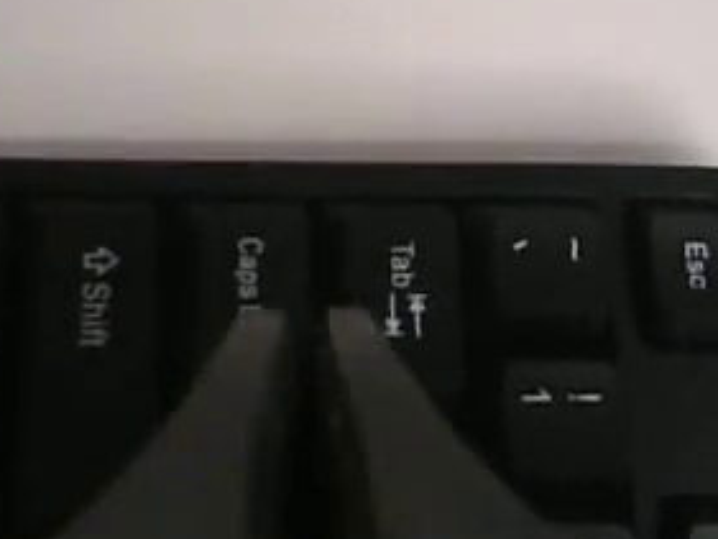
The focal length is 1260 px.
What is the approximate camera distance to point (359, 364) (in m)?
0.105

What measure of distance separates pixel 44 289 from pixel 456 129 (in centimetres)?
6.7

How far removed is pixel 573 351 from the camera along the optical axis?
161 millimetres

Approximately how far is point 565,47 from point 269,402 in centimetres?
11.2

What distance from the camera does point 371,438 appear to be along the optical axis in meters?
0.092

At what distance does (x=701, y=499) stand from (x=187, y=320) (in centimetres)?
6.5

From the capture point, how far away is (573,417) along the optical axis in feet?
0.516

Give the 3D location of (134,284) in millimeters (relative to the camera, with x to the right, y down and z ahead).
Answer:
(-28, 2, 155)

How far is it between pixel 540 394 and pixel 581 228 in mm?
22

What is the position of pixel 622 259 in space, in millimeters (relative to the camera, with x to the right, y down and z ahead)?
(34, -2, 166)

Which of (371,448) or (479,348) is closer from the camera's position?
(371,448)

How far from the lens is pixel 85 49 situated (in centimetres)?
18.1

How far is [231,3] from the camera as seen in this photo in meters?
0.186

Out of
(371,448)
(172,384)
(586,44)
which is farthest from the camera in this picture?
(586,44)

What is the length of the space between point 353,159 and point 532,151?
27 mm

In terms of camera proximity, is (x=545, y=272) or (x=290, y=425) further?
(x=545, y=272)

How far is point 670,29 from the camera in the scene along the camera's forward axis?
197 millimetres

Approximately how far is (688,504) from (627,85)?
0.066 metres

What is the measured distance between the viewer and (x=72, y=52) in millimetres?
180

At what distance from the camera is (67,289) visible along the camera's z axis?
15.3 centimetres

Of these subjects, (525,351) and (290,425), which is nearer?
(290,425)

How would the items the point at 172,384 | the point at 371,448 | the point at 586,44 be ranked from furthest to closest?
1. the point at 586,44
2. the point at 172,384
3. the point at 371,448

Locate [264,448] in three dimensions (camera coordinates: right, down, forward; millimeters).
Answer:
(-7, 12, 91)
